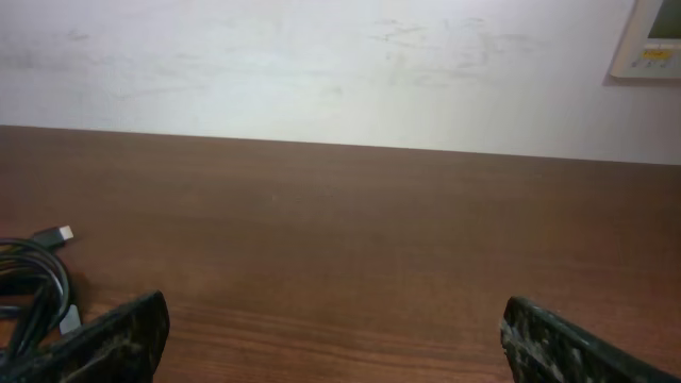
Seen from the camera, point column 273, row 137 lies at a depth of 0.64 m.
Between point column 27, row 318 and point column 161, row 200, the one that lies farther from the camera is point column 161, row 200.
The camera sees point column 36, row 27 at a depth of 0.59 m.
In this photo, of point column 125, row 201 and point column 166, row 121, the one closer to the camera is point column 125, row 201.
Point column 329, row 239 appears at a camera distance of 0.39 m.
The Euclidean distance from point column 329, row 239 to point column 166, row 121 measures 0.45 m.
